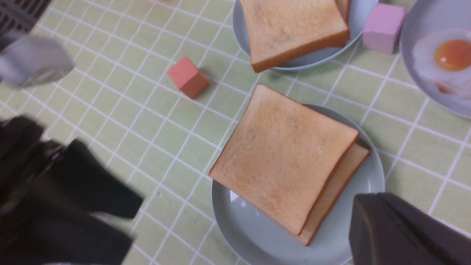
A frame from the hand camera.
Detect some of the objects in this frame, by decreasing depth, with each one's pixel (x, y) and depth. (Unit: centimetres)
1. pink cube: [185, 75]; 43.6 cm
2. gray plate: [360, 10]; 40.5 cm
3. toasted bread slice: [280, 32]; 40.2 cm
4. gray plate: [425, 17]; 37.2 cm
5. gray plate: [256, 238]; 37.1 cm
6. pink cube: [381, 31]; 35.5 cm
7. fried egg: [442, 59]; 35.0 cm
8. toasted bread slice: [282, 154]; 33.8 cm
9. toasted bread slice: [357, 154]; 33.4 cm

